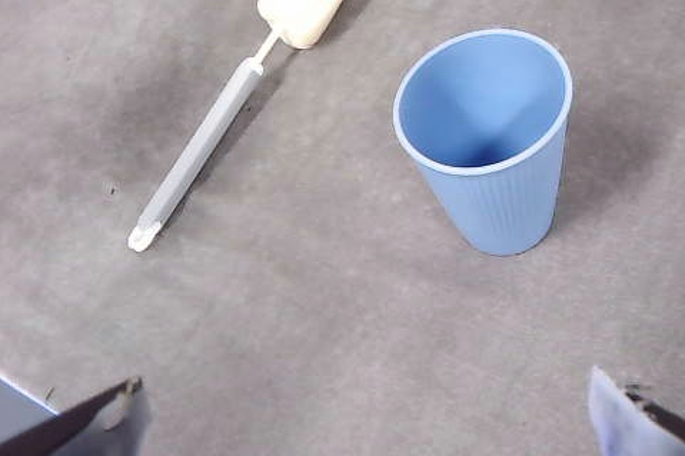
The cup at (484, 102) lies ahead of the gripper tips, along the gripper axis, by 23.8 cm.
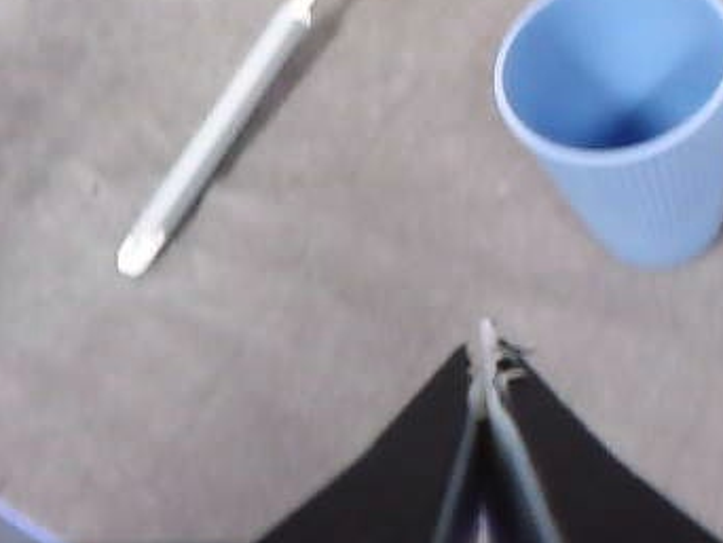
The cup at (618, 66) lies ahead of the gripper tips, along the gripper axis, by 24.5 cm.
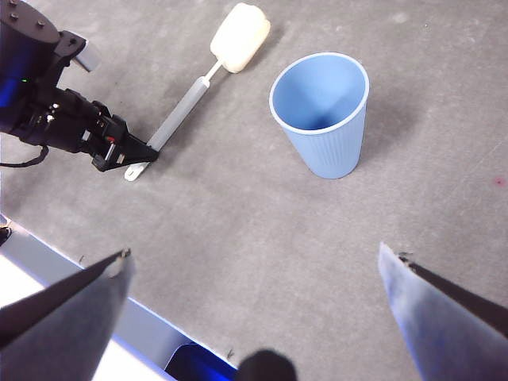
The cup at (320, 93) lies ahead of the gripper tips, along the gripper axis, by 23.8 cm.
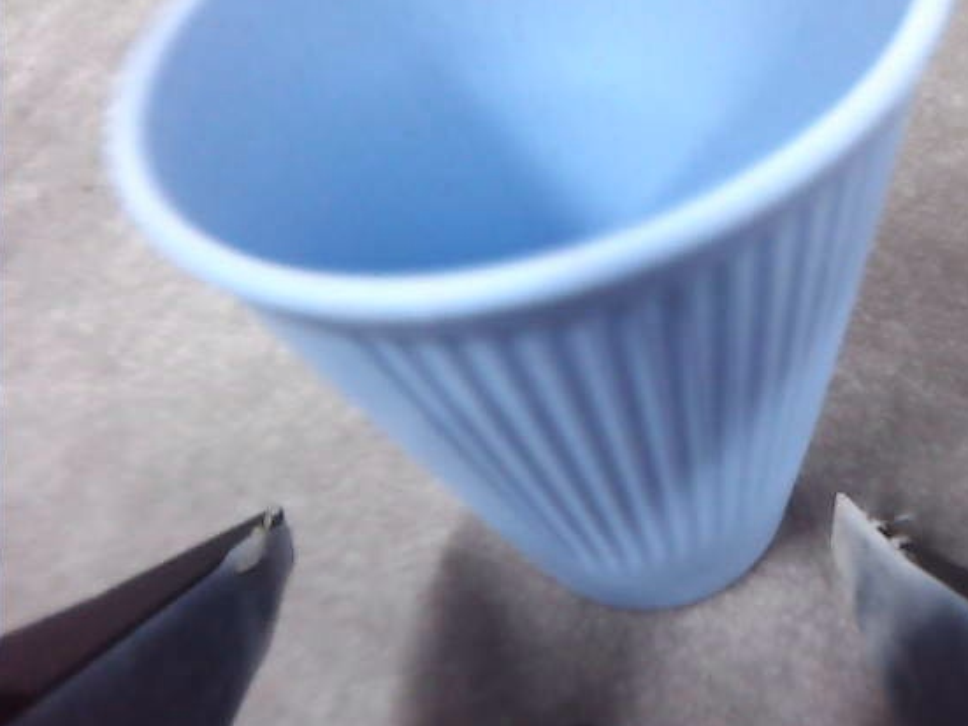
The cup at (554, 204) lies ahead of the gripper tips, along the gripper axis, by 2.6 cm.
